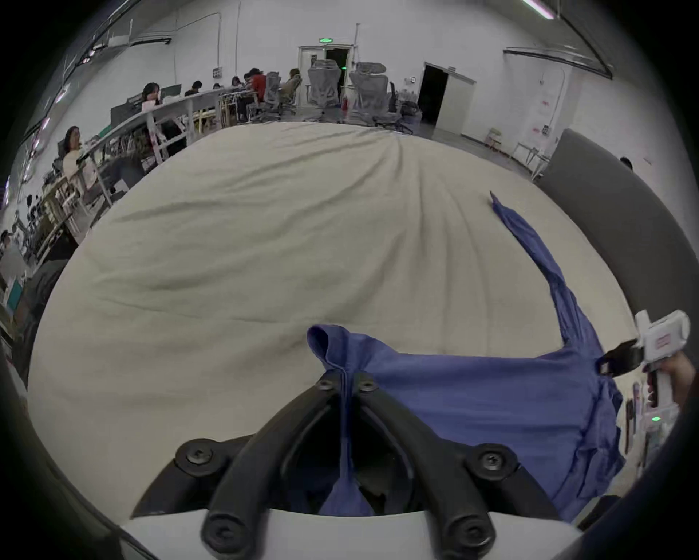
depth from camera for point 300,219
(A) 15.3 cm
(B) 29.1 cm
(B) 29.1 cm
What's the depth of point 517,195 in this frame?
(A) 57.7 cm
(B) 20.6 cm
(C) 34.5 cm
(A) 57.7 cm
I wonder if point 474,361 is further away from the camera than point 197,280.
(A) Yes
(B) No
(B) No
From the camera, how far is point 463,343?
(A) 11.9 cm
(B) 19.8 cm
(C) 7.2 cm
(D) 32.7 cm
(B) 19.8 cm
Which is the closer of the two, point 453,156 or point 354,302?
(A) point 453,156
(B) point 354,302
(B) point 354,302
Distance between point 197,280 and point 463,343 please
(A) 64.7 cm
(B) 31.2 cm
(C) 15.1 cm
(B) 31.2 cm
